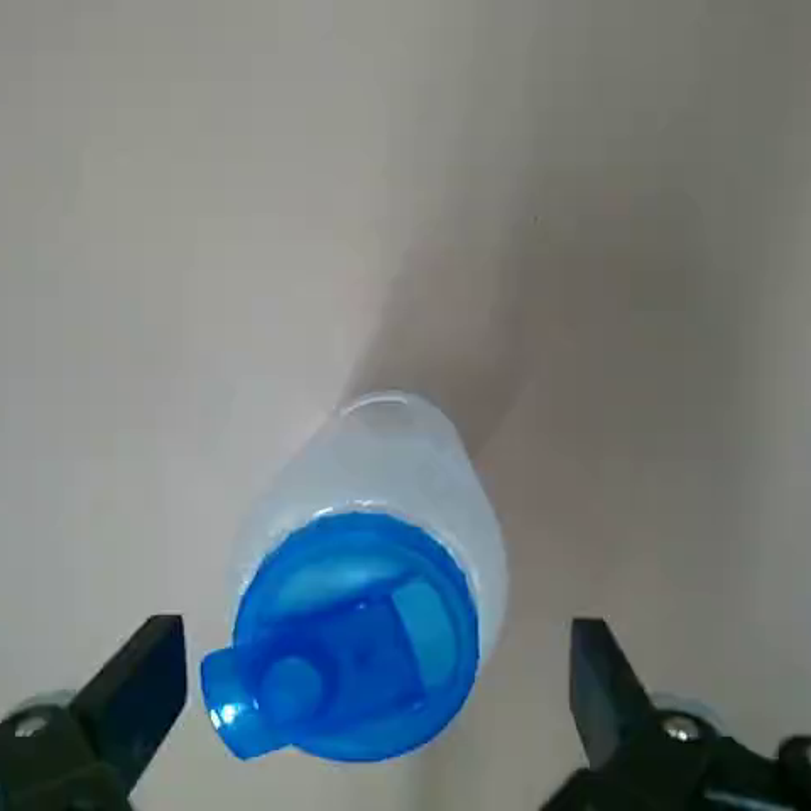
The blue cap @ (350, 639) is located 1.0 centimetres from the end effector's fingertips.
